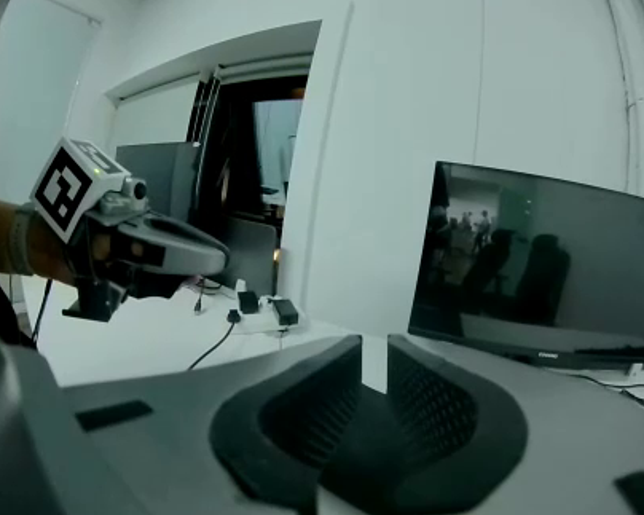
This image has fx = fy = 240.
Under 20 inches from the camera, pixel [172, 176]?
no

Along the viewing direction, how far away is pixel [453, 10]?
18.5 inches

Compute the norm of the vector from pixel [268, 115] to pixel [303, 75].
11.4 inches

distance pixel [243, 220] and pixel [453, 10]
40.2 inches

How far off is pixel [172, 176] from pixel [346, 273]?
24.8 inches

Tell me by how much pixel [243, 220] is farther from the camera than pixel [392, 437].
17.7 inches

